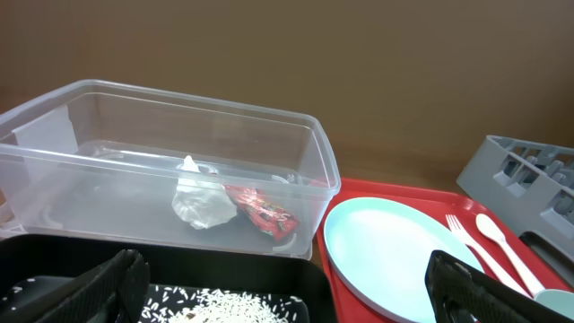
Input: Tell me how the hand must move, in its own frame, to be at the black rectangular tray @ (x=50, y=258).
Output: Shift 7.8 inches to the left, 4.2 inches down and 4.3 inches forward.
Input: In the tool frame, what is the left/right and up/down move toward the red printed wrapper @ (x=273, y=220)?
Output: In the gripper frame, pointing the fingers straight at the red printed wrapper @ (x=273, y=220) calls for a shift of 0.5 inches to the left and 4.0 inches down.
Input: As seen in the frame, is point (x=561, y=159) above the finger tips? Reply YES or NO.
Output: YES.
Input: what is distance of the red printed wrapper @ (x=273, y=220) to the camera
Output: I'd estimate 11.1 inches.
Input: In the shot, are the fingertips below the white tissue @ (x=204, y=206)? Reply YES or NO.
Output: YES.
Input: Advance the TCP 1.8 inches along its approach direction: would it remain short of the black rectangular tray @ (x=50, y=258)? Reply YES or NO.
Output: YES
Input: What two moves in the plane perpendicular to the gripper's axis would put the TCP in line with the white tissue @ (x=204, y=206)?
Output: The alignment correction needed for the white tissue @ (x=204, y=206) in gripper coordinates is 3.0 inches to the left and 3.3 inches down.
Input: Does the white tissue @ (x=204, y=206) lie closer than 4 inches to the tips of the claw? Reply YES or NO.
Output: NO
